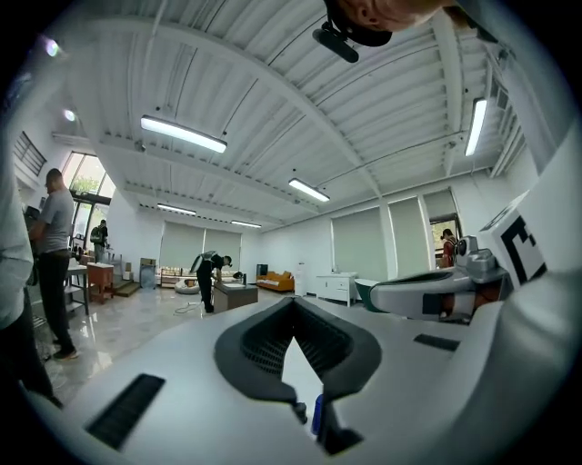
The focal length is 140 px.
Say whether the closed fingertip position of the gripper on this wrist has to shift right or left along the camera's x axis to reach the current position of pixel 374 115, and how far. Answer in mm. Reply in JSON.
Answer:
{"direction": "right", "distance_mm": 1103}

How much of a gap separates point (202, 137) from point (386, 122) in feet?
8.06

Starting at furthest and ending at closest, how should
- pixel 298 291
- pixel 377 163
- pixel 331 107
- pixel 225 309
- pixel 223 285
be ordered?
pixel 298 291 → pixel 377 163 → pixel 223 285 → pixel 225 309 → pixel 331 107

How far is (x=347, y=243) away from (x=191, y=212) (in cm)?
489.5

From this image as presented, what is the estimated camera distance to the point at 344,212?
13.359 feet

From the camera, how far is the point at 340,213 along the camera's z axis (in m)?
4.15

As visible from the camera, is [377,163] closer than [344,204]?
Yes

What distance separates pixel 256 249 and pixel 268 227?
3.786ft

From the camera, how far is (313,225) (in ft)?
15.83

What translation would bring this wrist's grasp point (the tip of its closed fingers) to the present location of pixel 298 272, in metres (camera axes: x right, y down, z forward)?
(0.275, 1.443, 4.636)

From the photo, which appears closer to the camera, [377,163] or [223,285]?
[223,285]

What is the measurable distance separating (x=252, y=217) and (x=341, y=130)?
3.93m

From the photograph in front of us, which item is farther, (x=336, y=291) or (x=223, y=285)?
(x=336, y=291)

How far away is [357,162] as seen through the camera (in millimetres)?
2065

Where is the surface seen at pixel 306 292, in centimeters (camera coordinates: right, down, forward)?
(53.1, 216.7, 452.4)

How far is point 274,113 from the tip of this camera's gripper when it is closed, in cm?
205.8

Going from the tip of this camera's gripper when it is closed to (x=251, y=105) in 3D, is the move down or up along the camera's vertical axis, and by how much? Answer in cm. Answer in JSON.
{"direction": "up", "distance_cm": 159.3}

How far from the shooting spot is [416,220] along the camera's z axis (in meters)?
2.73

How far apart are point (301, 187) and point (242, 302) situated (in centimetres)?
224.9

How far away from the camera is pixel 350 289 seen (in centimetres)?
313.0

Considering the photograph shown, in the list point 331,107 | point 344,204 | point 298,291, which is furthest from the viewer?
point 298,291

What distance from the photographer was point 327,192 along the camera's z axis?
3.51 m

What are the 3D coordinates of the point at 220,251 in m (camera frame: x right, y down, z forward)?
(-2.874, 0.828, 5.229)

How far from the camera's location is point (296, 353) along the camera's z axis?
101.7 centimetres

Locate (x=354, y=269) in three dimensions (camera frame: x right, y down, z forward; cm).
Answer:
(181.9, 110.4, 365.6)

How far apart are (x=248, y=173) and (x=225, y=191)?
1.07 meters

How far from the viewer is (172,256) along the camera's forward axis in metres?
4.04
